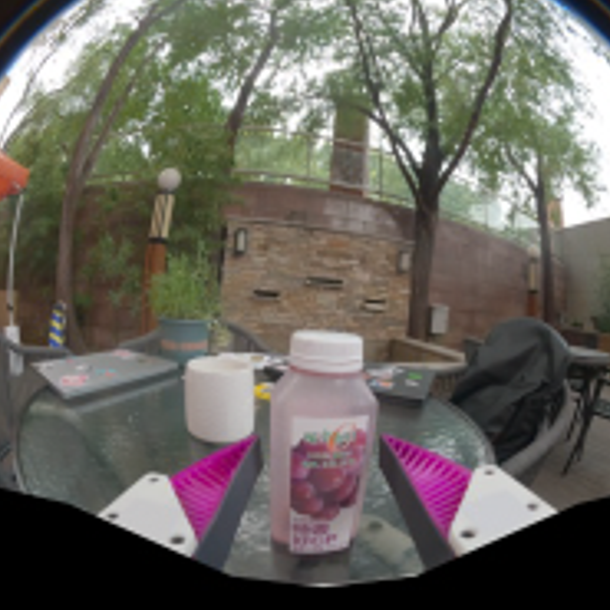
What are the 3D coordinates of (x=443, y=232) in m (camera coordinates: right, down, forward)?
(2.109, -1.156, 3.990)

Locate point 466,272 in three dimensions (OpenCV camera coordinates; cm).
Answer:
(259.5, -57.5, 412.9)

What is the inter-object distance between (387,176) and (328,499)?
4377mm

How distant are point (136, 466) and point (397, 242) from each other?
401.0cm

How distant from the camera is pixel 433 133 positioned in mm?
3359

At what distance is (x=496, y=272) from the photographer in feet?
14.073

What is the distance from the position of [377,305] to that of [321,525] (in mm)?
3741

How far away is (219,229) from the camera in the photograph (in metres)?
2.816

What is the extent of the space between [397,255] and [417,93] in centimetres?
247.9

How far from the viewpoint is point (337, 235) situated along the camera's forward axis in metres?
3.600

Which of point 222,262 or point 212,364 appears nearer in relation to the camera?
point 212,364

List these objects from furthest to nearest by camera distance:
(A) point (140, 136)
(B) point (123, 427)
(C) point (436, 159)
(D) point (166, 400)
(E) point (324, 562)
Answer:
(C) point (436, 159)
(A) point (140, 136)
(D) point (166, 400)
(B) point (123, 427)
(E) point (324, 562)

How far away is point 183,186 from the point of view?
2.588m

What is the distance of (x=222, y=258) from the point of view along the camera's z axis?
3.279m

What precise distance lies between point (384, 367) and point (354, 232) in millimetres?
3263

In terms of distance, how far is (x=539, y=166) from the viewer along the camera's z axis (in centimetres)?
377.5

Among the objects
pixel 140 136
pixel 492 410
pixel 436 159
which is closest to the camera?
pixel 492 410

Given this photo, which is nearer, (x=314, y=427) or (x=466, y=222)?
(x=314, y=427)

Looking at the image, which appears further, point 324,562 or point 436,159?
point 436,159

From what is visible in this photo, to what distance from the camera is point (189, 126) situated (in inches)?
100.63

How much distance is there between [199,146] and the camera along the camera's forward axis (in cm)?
257.9

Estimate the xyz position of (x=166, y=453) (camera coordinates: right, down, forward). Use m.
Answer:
(-0.154, 0.156, 0.255)

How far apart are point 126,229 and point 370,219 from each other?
10.148 feet
